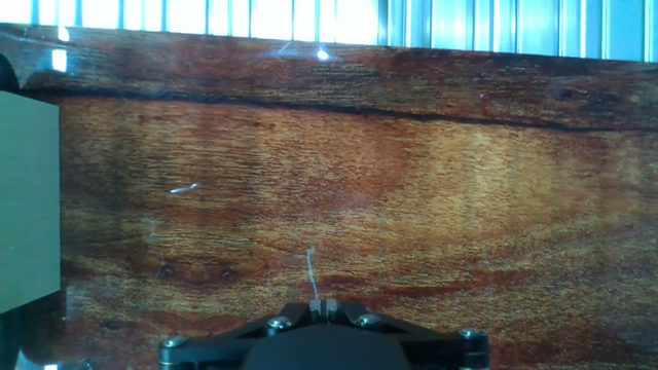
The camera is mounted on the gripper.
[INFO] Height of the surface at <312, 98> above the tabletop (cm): 0.0
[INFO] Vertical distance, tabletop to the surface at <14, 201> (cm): 6.2
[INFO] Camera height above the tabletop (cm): 41.7
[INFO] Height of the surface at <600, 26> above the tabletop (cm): 0.0
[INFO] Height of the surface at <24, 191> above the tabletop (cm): 4.9
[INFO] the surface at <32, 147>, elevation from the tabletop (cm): 3.9
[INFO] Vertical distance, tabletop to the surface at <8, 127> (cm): 6.7
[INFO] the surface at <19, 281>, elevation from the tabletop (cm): 5.7
